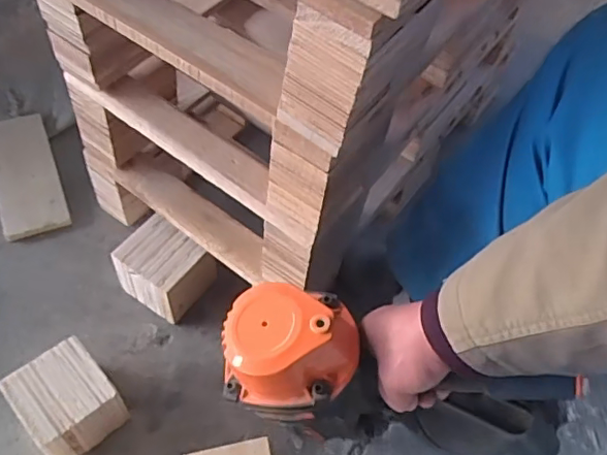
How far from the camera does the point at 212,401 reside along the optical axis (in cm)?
73.6

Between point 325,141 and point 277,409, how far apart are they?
0.736 ft

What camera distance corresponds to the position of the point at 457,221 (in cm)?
59.5

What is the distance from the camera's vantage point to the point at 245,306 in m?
0.488

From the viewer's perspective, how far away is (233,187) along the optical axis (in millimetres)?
601

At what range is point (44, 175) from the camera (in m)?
0.875

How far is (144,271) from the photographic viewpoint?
0.727 metres

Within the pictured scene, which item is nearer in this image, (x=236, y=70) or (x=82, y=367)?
(x=236, y=70)

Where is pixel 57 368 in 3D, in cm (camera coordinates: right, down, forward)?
(-27.1, 15.6, 63.9)

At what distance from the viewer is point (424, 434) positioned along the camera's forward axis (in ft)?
1.838

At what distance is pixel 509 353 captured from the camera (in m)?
0.402

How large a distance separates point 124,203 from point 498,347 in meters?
0.571

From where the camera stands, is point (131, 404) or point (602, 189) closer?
point (602, 189)

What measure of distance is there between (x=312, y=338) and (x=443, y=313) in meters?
0.103

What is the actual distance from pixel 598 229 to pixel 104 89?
0.510 meters

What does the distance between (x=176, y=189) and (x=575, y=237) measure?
0.517m

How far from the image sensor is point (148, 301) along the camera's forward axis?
78.6cm

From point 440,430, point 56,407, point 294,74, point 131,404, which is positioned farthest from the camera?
point 131,404

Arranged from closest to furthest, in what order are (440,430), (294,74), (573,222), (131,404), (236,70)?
(573,222) < (294,74) < (236,70) < (440,430) < (131,404)

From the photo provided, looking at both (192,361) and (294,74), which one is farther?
(192,361)

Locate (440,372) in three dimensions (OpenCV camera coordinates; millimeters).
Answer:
(107, 114, 454)

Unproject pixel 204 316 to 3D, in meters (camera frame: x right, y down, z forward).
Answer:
(-0.134, 0.120, 0.784)

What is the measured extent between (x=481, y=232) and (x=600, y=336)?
0.241 m
